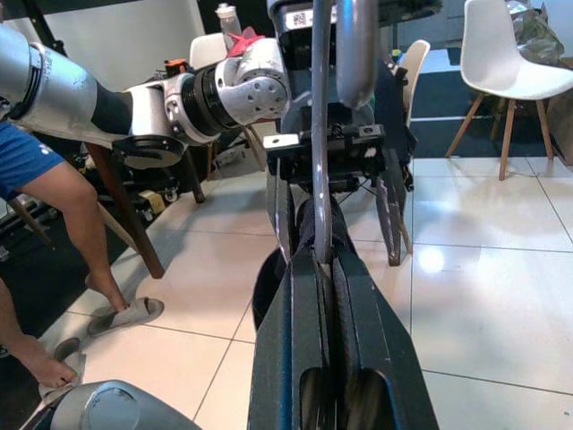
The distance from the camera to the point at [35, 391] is 110 centimetres.
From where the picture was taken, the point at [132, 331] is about 118 centimetres away.
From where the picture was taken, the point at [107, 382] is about 36 centimetres away.
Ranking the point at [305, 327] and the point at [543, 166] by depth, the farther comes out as the point at [543, 166].
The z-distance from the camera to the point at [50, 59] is 29 centimetres.
